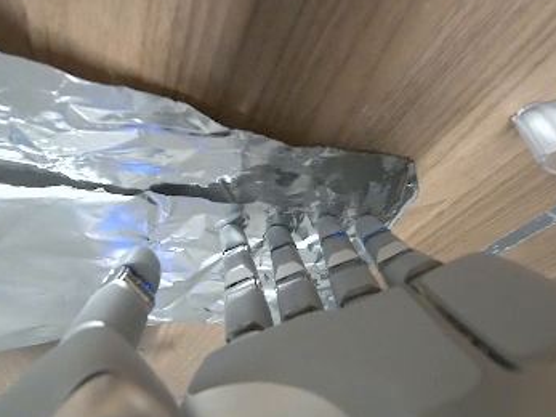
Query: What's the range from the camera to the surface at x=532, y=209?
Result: ~20.9 centimeters
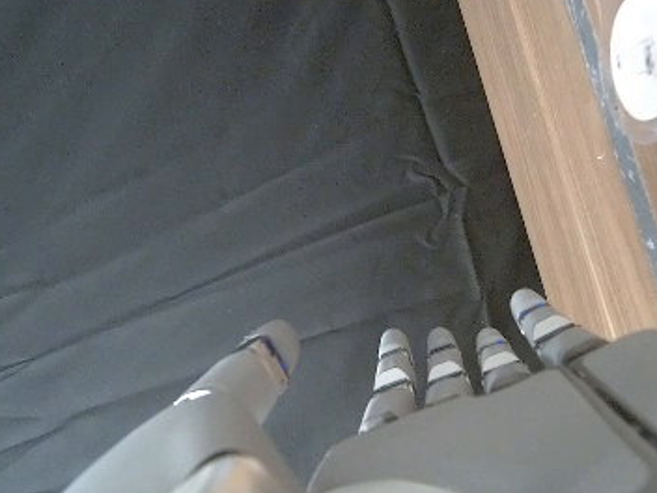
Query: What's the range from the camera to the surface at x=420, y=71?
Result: ~53.0 centimeters
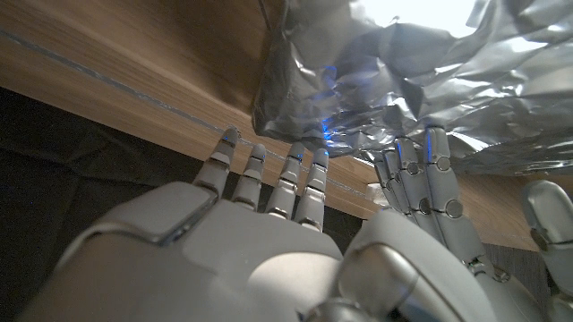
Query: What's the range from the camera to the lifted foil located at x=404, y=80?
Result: ~11.3 centimeters
